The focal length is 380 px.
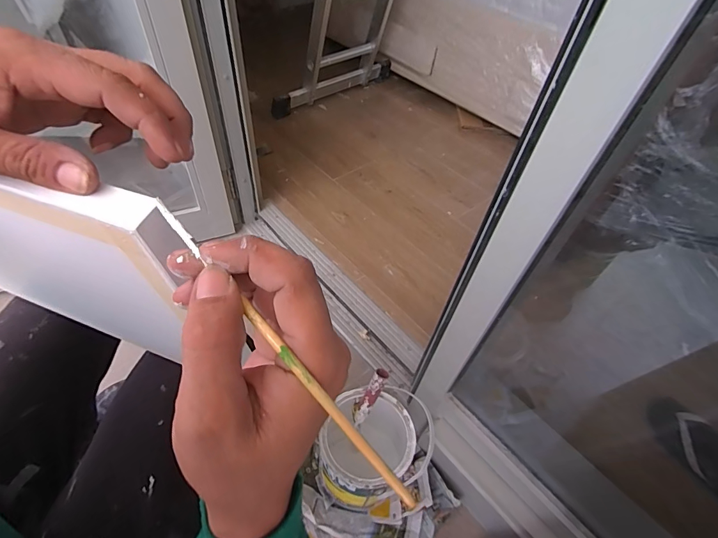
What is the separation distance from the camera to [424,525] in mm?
731

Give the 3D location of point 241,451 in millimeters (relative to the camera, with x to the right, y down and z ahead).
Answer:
(-47, 73, 150)

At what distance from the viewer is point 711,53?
732 millimetres

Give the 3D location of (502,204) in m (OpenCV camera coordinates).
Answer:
(0.160, -0.072, 0.435)

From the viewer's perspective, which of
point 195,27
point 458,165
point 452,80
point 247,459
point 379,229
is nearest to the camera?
point 247,459

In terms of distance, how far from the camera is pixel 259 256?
16.3cm

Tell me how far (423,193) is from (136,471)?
120.7 cm

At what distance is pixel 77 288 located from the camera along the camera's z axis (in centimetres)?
91.2

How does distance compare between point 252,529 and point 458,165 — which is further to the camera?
point 458,165

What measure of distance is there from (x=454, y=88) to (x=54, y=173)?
1.770m

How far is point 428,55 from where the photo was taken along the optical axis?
1707mm

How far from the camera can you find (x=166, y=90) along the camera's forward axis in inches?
8.78

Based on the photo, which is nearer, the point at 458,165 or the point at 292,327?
the point at 292,327

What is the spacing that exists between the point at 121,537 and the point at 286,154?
1.297 m

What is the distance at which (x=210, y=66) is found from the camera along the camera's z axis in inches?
35.06

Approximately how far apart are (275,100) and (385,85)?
611 millimetres

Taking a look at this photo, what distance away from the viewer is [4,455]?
0.401 m

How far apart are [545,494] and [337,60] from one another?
5.371 feet

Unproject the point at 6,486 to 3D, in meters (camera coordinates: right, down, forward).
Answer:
(-0.367, 0.226, 0.381)

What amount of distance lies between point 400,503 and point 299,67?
5.285 ft

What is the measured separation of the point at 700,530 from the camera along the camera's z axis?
75.1 centimetres

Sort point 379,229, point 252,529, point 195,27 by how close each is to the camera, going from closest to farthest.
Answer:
point 252,529 < point 195,27 < point 379,229
